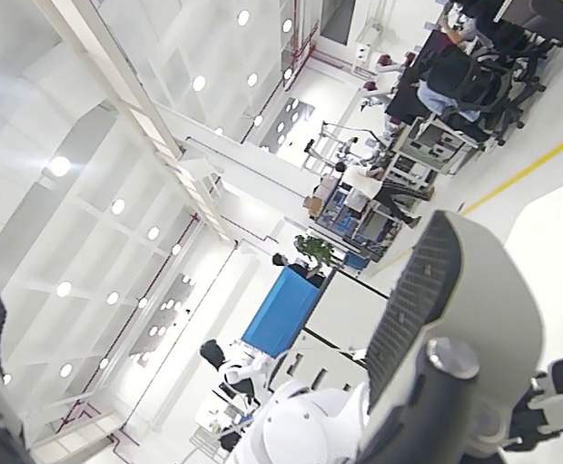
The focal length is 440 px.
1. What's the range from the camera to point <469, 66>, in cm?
approximately 447.9cm
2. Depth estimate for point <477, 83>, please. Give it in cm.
approximately 449.2cm
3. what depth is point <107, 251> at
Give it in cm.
approximately 619.3cm
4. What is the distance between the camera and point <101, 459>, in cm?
approximately 640.2cm
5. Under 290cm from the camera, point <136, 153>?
no
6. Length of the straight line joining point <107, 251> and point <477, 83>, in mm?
approximately 4968mm
